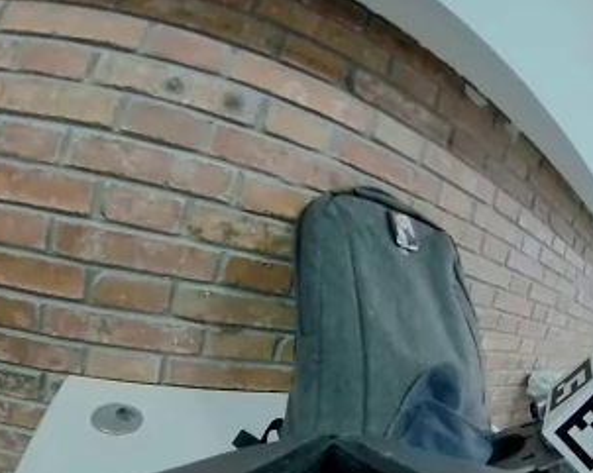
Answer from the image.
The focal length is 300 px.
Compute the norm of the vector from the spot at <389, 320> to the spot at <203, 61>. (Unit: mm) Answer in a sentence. The distance separating the spot at <389, 320> and the spot at <203, 61> is roughly 422 millimeters.
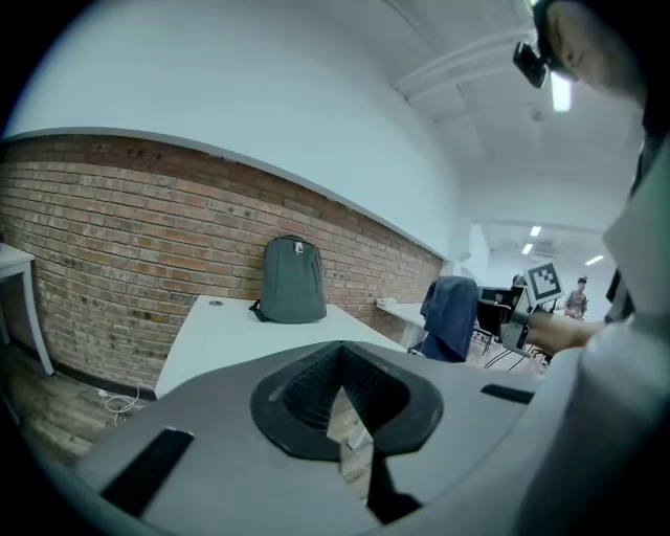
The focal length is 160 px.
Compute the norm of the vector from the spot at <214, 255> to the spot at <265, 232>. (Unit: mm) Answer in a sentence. The distance separating the spot at <214, 255> and the spot at <265, 232> is roughly 279 millimeters.
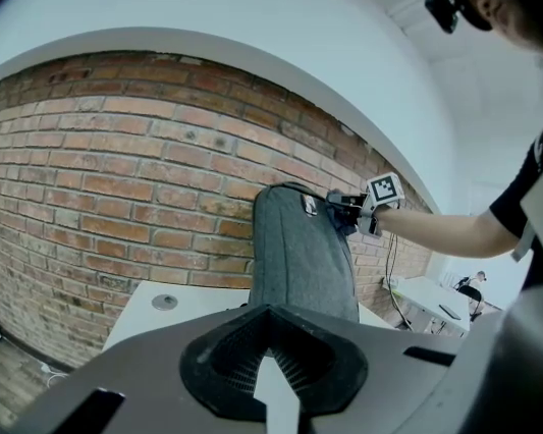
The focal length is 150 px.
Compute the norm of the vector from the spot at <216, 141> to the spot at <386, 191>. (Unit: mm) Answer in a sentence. The distance separating the spot at <216, 141> and the spot at <386, 191> is roughly 450 millimeters.
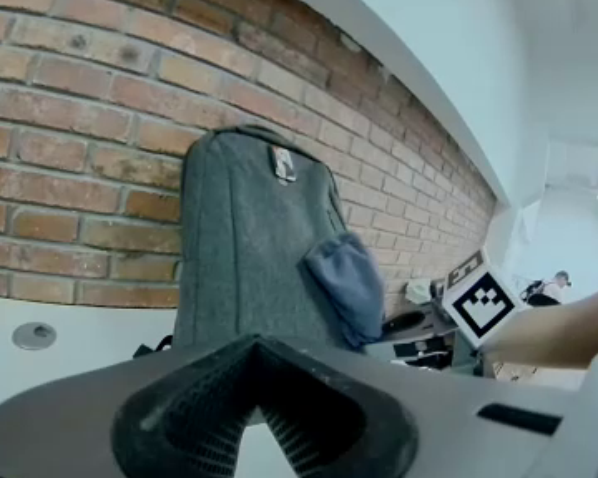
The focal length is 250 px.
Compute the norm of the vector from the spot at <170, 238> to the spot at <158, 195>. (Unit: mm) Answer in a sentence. The distance separating the spot at <170, 238> and the spot at <158, 195> is roughly 82 millimeters.
